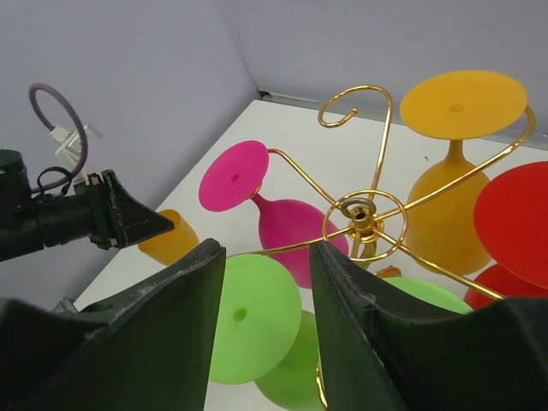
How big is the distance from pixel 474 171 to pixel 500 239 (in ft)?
0.200

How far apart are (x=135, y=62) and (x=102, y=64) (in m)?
0.071

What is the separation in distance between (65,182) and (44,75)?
1.126ft

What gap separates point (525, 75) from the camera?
51.6cm

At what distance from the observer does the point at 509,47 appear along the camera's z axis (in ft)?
1.632

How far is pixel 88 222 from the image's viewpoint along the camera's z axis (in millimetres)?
410

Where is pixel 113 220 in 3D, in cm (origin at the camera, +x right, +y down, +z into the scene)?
(-19.8, 2.2, 41.8)

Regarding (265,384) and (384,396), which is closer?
(384,396)

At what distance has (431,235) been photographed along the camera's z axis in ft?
0.914

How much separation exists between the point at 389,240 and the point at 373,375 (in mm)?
165

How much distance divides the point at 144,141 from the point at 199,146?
160 millimetres

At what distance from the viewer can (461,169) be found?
0.254 meters

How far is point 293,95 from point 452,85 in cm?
71.2

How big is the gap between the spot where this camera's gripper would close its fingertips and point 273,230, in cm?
18.2

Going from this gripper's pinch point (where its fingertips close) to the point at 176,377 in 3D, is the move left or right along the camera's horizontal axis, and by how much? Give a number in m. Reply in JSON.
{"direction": "left", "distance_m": 0.020}

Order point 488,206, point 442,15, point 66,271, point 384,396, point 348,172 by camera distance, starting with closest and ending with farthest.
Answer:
point 384,396
point 488,206
point 442,15
point 348,172
point 66,271

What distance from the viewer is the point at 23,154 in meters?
0.628

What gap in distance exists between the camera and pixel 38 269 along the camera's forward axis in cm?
71.5

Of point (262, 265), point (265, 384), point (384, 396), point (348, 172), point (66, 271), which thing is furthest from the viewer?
point (66, 271)

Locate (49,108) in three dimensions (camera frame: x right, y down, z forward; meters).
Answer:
(-0.423, -0.180, 0.633)

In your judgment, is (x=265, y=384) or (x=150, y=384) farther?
(x=265, y=384)

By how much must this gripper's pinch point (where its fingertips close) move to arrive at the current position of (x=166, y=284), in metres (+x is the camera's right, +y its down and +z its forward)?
(-0.025, 0.003, -0.061)

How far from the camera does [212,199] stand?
0.942ft

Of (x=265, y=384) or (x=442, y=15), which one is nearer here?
(x=265, y=384)

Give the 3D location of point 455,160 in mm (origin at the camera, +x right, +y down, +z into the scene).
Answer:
(141, -32, 255)

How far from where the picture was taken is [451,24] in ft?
1.704

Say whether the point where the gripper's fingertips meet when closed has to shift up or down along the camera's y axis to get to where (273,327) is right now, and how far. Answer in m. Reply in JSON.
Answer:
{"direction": "down", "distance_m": 0.050}
